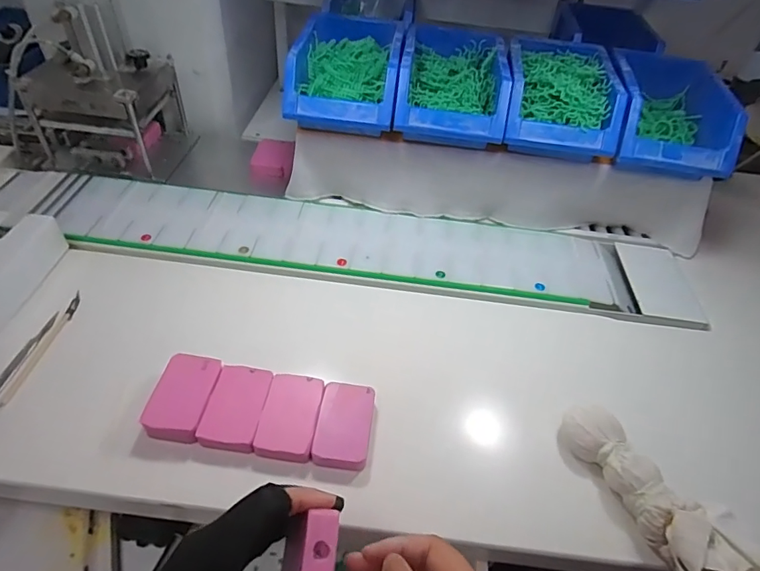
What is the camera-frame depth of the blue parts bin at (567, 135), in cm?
56.2
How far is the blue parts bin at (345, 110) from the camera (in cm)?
56.9
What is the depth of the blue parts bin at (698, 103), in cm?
56.8
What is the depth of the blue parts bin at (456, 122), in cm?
57.1
